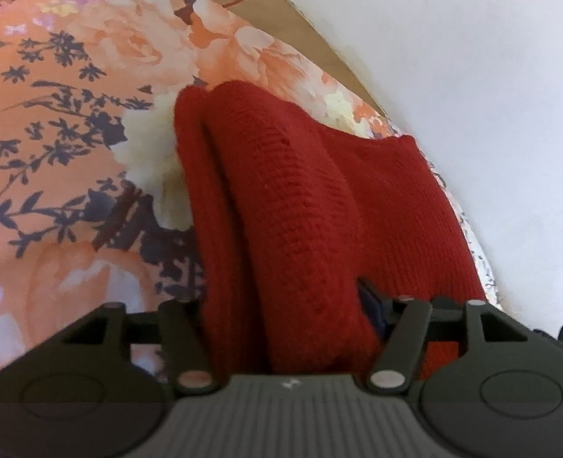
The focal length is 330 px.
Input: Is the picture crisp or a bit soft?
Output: A bit soft
Input: What's the distance to pixel (307, 36) from the camera position?
Output: 0.508m
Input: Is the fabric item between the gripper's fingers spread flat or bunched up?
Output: Bunched up in folds
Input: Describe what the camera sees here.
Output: A red piece of fabric sits bunched between the black fingers of a gripper at the bottom of the view. Beneath it is a peach-orange cloth printed with flowers and dark leafy sprigs. A plain, pale surface fills the upper right corner.
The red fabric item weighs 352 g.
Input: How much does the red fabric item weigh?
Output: 352 g
